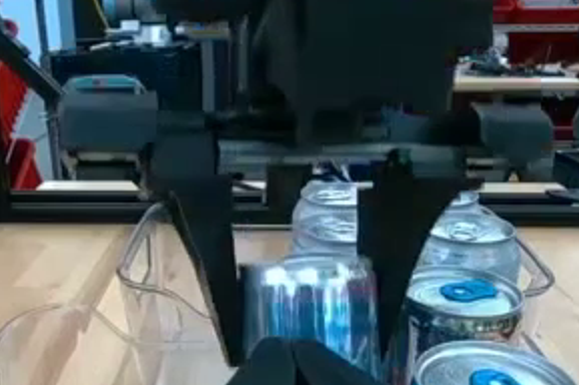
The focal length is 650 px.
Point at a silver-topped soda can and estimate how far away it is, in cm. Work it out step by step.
Location: (307, 293)
Edges: (247, 321), (375, 316)
Apparent span = √((375 − 247)² + (321 − 316)²) = 128 px
Real span ≈ 4.5 cm
Depth = focal length × real span ÷ apparent span = 650 × 4.5 ÷ 128 = 22.9 cm
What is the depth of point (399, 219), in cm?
24.7
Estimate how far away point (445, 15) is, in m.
0.187
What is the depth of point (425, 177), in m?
0.241
